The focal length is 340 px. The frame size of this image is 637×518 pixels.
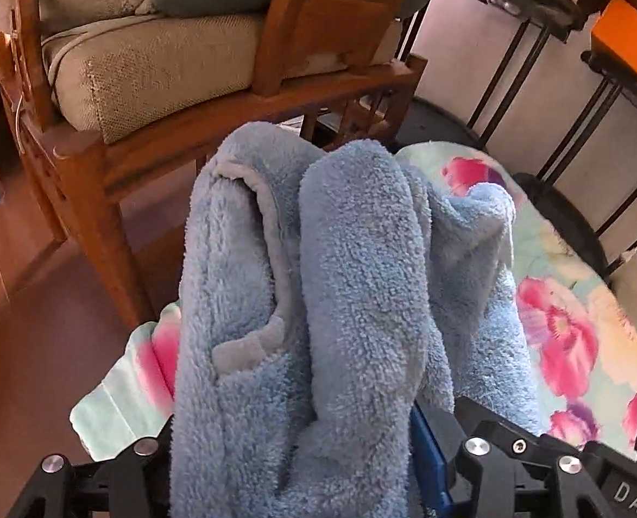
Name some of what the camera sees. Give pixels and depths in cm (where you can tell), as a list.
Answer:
- metal rack (602,105)
- wooden armchair (184,67): 21.3 cm

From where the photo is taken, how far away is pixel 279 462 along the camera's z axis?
68 mm

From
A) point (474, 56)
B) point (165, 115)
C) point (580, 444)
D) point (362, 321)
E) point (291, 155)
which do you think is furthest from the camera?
point (474, 56)

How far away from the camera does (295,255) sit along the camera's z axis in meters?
0.097

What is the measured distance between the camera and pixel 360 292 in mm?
85

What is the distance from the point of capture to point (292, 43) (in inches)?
10.32

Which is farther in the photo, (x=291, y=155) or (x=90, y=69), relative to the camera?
(x=90, y=69)

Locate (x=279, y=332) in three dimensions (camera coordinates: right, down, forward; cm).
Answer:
(-1.0, 1.8, 8.1)

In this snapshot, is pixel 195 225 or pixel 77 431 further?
pixel 77 431

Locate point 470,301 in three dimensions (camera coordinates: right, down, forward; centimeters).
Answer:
(7.2, 1.9, 14.7)

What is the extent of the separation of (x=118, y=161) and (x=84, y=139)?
3.3 centimetres

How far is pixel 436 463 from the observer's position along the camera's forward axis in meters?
0.069

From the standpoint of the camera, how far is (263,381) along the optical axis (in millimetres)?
74

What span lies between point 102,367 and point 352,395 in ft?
1.913

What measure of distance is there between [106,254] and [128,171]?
0.074 m

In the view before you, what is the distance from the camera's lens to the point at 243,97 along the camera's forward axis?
0.281 meters

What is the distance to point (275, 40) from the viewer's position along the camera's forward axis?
0.244 m

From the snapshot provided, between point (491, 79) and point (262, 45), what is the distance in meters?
0.826
